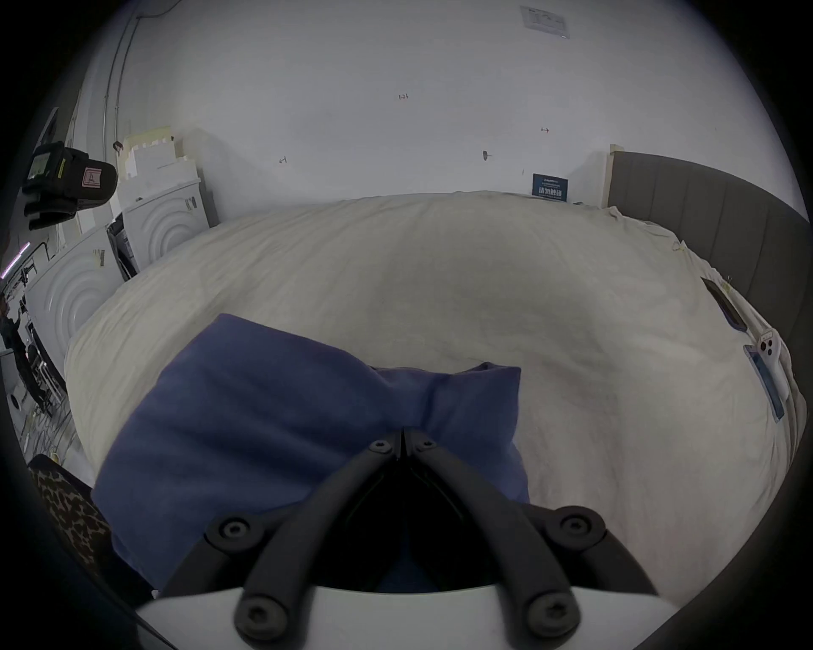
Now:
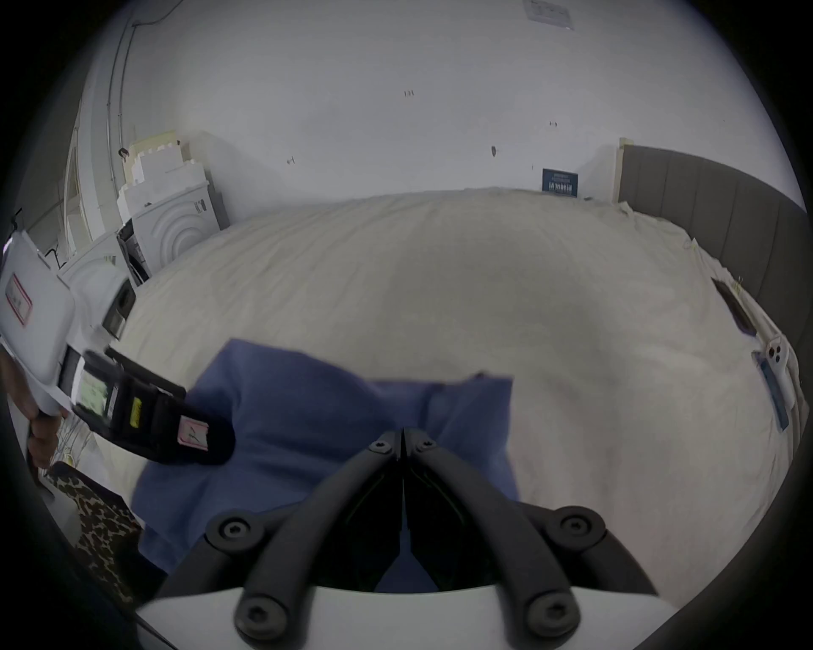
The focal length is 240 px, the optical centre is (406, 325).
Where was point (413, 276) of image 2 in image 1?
[405, 268]
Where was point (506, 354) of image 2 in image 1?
[502, 342]
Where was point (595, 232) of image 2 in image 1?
[585, 233]
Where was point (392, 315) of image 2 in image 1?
[384, 305]
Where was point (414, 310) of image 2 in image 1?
[407, 300]
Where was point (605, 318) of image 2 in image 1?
[599, 310]
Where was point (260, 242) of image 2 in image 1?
[249, 238]
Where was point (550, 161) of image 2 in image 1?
[541, 166]
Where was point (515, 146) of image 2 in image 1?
[506, 151]
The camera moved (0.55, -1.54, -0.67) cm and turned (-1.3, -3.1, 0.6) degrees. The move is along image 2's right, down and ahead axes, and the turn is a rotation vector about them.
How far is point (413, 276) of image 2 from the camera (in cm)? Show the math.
In image 1: (405, 268)
Lens distortion: small
Corrected for the turn = (405, 268) rotated by (1.3, 3.1, -0.6) degrees = (417, 262)
Parallax in y = 262 − 276 = -14 px
Pixels from centre = 262 − 325 = -63 px
Depth = (focal length × move down − pixels from centre × move ahead) / parallax = (240 × (-1.54) − (-63) × (-0.67)) / (-14) = (-369.6 − 42.21) / (-14) = -411.81 / (-14) = 29.4 cm
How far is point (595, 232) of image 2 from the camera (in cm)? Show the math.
In image 1: (585, 233)
Lens distortion: too large to triangulate
Depth by eye ≈ 38.5 cm
